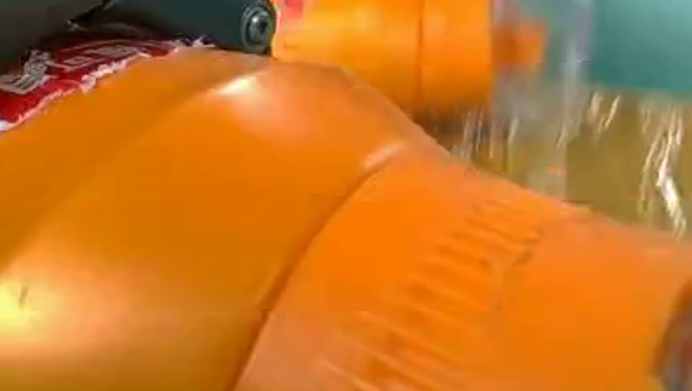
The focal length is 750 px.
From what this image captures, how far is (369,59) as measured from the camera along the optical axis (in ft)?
0.91

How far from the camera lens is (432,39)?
0.28m

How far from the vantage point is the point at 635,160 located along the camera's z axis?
302 millimetres

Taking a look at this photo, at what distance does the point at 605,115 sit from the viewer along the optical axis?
1.092ft

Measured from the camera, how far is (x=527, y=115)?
0.988 feet

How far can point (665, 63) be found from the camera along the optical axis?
16.10 inches

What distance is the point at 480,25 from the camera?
279 millimetres
